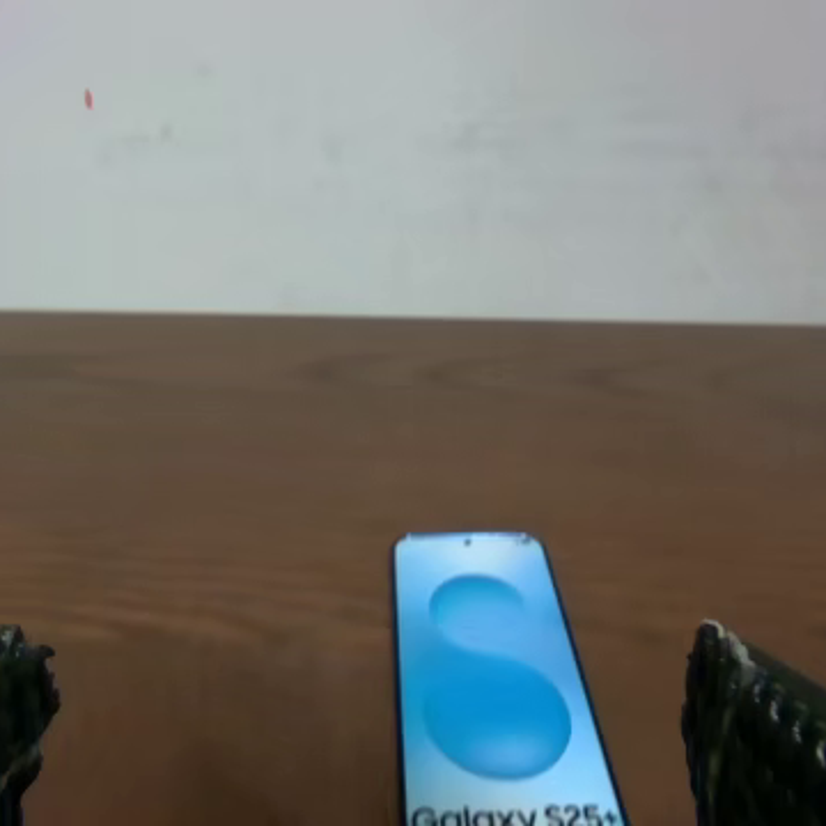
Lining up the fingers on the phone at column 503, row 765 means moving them 0.046m to the right and 0.154m down.
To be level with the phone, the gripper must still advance 0.110m.
